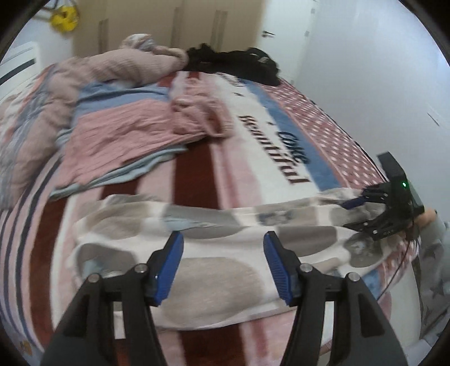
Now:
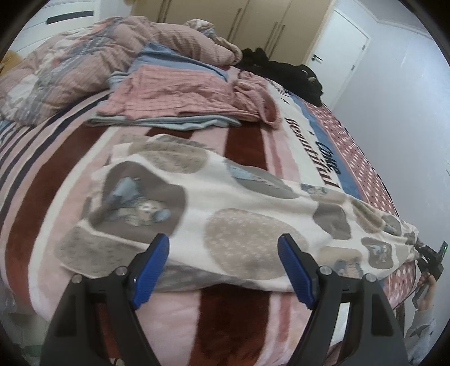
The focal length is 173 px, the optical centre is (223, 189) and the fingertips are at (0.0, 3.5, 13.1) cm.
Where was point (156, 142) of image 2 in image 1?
[106, 207]
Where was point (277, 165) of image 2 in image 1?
[229, 186]
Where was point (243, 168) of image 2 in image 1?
[182, 214]
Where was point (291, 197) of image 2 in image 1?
[237, 231]
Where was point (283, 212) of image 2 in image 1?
[232, 248]
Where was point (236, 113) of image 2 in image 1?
[178, 140]
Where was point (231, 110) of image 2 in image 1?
[172, 140]
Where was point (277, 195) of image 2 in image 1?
[221, 234]
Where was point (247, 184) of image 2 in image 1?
[186, 233]
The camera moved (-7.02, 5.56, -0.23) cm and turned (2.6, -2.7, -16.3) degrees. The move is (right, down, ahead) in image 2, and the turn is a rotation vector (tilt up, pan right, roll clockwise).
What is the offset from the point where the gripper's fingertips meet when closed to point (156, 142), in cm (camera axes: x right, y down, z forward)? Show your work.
Match in image 1: (106, 207)
Lens distortion: significant, but it mostly cancels in the depth
Without the rotation = (106, 207) rotated by (-2.6, 2.7, 16.3) degrees = (116, 183)
Parallax in y = 183 - 142 = 41 px
Pixels from centre = 183 - 189 = -6 px
Depth = (focal length × move down - pixels from centre × move ahead) / parallax = (173 × 5.56 - (-6) × (-0.23)) / 41 = (961.88 - 1.38) / 41 = 960.5 / 41 = 23.4 cm
Right of the camera ≈ -9.9 cm
Down from the camera ≈ -7.0 cm
From the fingertips = (right, down, depth) - fingertips = (-9.9, -7.0, 23.4) - (0.0, 3.5, 13.1) = (-9.9, -10.5, 10.3) cm
If I closed now, would that point be between the fingertips? no
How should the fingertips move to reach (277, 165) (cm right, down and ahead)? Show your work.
Match in image 1: (229, 186)
Lens distortion: small
Without the rotation = (229, 186) rotated by (-2.6, 2.7, 16.3) degrees = (237, 197)
Parallax in x = 237 - 277 = -40 px
Pixels from centre = 237 - 223 = 14 px
Depth = (focal length × move right - pixels from centre × move ahead) / parallax = (173 × (-7.02) - 14 × (-0.23)) / (-40) = (-1214.46 - (-3.22)) / (-40) = -1211.24 / (-40) = 30.3 cm
Right of the camera ≈ 9.8 cm
Down from the camera ≈ -4.3 cm
From the fingertips = (right, down, depth) - fingertips = (9.8, -4.3, 30.3) - (0.0, 3.5, 13.1) = (9.8, -7.8, 17.2) cm
If I closed now, would that point be between the fingertips? no
